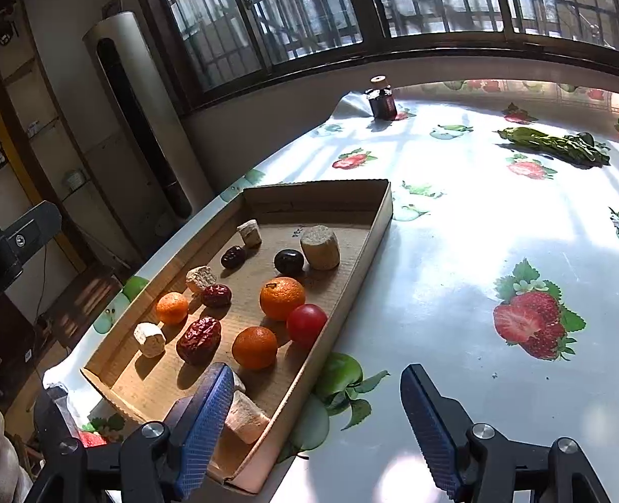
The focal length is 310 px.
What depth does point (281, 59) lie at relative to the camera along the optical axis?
4.929 ft

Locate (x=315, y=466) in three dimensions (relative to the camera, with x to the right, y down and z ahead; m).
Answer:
(0.003, 0.121, 0.147)

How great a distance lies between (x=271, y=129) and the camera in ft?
5.42

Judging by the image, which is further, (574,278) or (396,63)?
(396,63)

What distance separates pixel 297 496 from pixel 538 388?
0.16m

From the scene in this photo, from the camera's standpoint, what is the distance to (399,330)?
20.7 centimetres

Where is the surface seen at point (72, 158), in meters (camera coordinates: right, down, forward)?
(-1.427, -0.612, 1.434)

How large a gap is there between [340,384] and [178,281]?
220 mm

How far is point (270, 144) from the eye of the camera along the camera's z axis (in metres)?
1.72

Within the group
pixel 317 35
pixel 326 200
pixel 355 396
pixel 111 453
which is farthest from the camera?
pixel 317 35

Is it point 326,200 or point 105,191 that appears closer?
point 326,200

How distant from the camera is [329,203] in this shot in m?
0.35

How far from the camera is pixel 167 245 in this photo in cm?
38.0

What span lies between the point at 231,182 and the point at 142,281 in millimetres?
1832

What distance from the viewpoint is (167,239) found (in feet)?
6.86

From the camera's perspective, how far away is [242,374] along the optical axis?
0.21 metres

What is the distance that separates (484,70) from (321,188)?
1.11 meters

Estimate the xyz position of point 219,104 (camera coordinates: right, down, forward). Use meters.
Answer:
(-0.538, -0.898, 1.685)

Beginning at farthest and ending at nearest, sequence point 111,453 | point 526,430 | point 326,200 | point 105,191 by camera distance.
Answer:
point 105,191
point 326,200
point 526,430
point 111,453

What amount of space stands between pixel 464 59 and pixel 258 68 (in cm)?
115.4

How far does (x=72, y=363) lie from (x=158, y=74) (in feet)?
6.30

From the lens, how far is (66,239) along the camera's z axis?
1502mm

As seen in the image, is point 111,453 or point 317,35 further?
point 317,35
